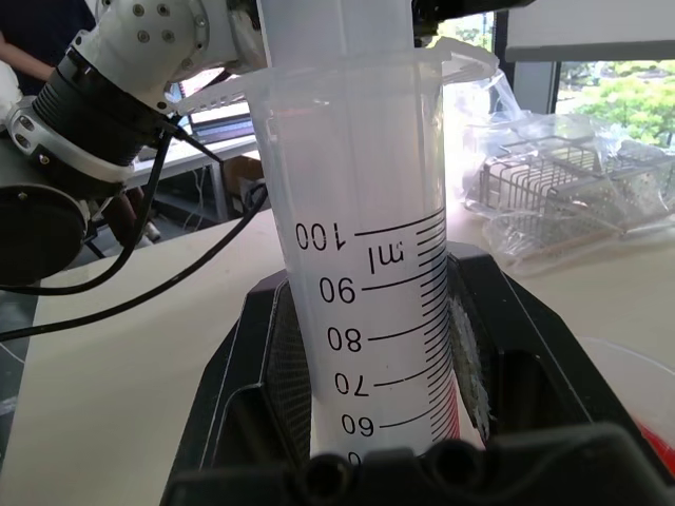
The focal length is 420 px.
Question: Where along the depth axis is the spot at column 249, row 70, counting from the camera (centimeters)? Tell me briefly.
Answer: Its depth is about 22.1 centimeters.

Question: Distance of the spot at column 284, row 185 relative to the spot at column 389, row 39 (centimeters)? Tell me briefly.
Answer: About 3.1 centimeters.

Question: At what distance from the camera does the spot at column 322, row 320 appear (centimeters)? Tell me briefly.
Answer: It's about 7.9 centimeters away.

